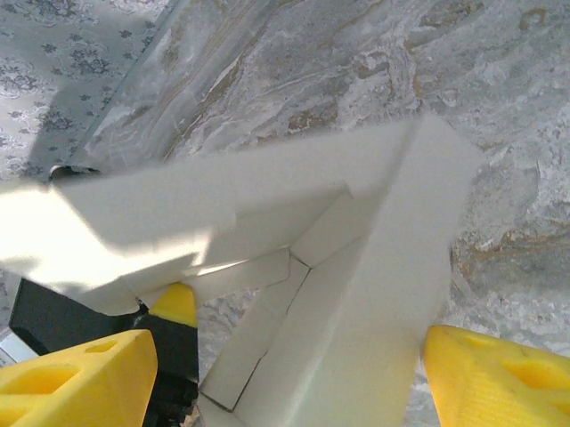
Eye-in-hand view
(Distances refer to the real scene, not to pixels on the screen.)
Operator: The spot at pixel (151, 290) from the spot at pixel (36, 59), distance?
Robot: around 36 centimeters
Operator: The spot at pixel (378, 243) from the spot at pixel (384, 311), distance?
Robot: around 2 centimeters
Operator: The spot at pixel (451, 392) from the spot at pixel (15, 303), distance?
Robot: around 61 centimeters
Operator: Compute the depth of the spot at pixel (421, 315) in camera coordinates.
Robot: around 9 centimeters
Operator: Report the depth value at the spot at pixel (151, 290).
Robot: around 23 centimeters
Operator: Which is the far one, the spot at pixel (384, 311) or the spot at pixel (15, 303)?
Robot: the spot at pixel (15, 303)
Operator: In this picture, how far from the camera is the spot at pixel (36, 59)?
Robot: around 41 centimeters
